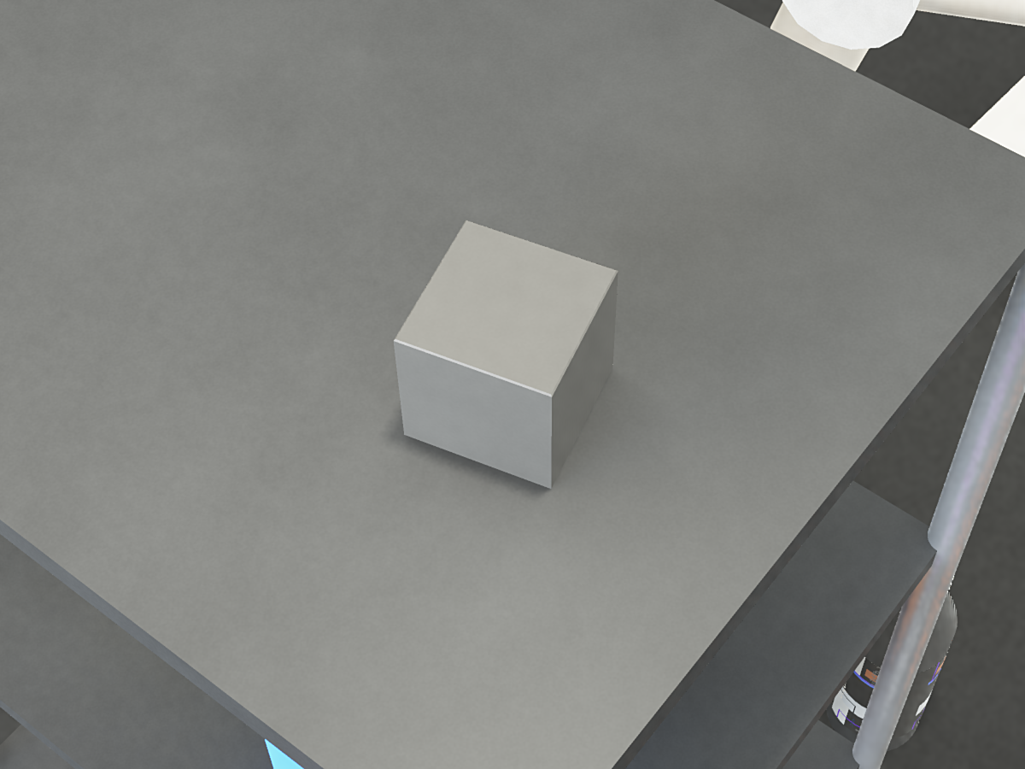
**Question:** Please compare the point at column 405, row 238 and the point at column 538, row 629 and say which is nearer to the camera.
**Answer:** point at column 538, row 629

**Question:** Which of these is closer to the viewer: the block at column 506, row 352 or the point at column 573, row 2?
**Answer:** block at column 506, row 352

**Question:** Let me know the depth of the point at column 233, row 337. Answer in centimetres. Roughly is fine. Leave out the unit.
**Answer:** 43

**Question:** depth of the point at column 547, row 337
Answer in centimetres. Roughly is fine. Leave out the unit.
**Answer:** 38

